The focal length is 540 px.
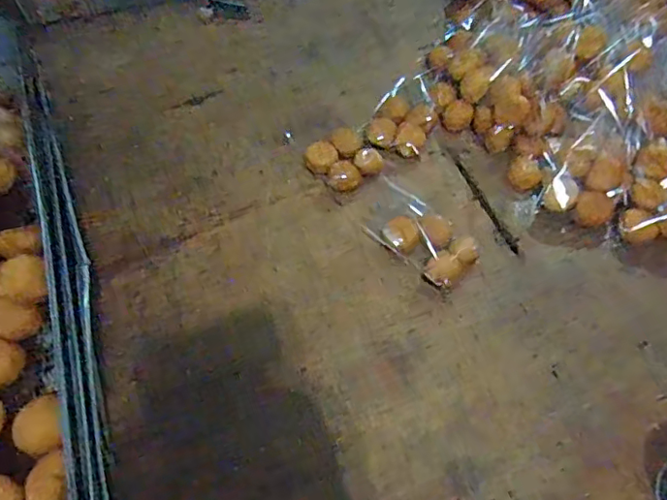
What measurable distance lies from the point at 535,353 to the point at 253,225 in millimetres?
419

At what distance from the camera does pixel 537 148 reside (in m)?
0.803

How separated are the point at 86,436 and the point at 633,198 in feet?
2.390

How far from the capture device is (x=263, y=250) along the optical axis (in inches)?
30.07

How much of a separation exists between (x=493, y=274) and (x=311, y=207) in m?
0.274

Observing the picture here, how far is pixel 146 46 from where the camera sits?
99.3 cm

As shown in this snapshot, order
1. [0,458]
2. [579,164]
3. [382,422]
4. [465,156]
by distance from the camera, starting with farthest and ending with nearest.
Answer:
1. [465,156]
2. [579,164]
3. [382,422]
4. [0,458]

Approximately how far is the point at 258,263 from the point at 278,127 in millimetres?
249

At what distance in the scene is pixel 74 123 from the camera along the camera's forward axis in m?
0.863

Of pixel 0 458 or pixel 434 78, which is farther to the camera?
pixel 434 78

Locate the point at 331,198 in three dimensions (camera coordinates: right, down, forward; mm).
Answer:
(-3, -76, 799)

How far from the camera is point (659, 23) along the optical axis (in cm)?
84.3

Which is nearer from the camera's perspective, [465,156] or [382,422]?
[382,422]

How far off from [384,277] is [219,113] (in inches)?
15.97

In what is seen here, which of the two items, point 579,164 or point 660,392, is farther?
point 579,164

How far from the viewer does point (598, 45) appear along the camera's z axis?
2.681 feet

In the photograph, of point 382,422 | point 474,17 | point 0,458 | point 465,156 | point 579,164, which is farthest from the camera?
point 474,17

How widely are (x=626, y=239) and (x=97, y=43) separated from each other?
3.052 ft

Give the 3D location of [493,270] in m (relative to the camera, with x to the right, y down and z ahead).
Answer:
(0.218, 0.028, 0.732)

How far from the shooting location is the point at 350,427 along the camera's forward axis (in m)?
0.624

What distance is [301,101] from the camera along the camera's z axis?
3.014ft

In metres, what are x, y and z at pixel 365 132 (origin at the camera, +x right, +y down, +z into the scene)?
(0.051, -0.184, 0.851)

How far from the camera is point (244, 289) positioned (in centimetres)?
72.6
